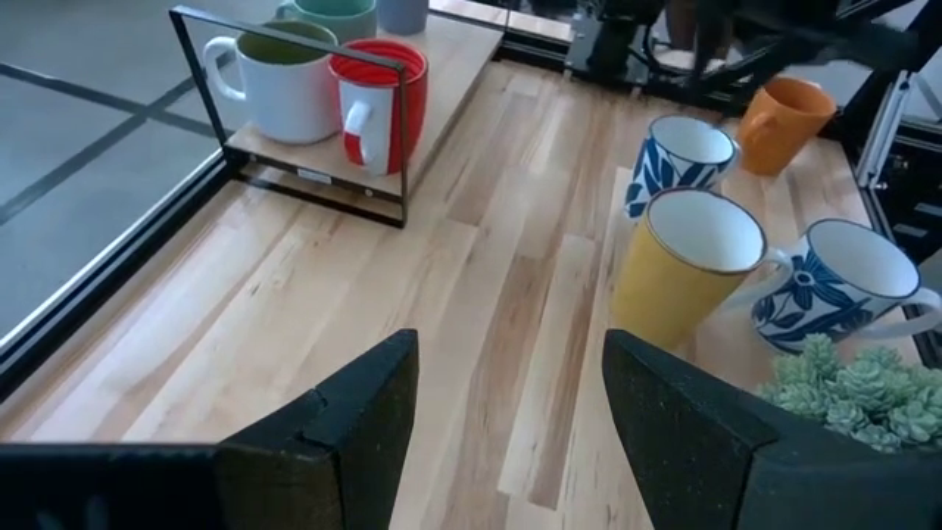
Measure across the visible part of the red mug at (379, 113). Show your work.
Physical size ~ 12.4 cm
Edge pixels: (379, 39), (379, 174)
Size in pixels = 174 - 39 = 135 px
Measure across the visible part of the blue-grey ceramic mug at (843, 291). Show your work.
Physical size ~ 9.7 cm
Edge pixels: (832, 220), (850, 333)
Size in pixels = sqrt((850 - 832)**2 + (333 - 220)**2) = 114 px
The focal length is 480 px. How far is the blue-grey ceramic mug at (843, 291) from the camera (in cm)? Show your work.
Depth = focal length * physical size / size in pixels = 480 * 9.7 / 114 = 40.8 cm
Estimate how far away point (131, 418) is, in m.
0.35
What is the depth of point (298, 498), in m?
0.05
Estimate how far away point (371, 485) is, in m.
0.07
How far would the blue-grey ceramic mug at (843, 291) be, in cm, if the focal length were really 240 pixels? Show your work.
Depth = focal length * physical size / size in pixels = 240 * 9.7 / 114 = 20.4 cm
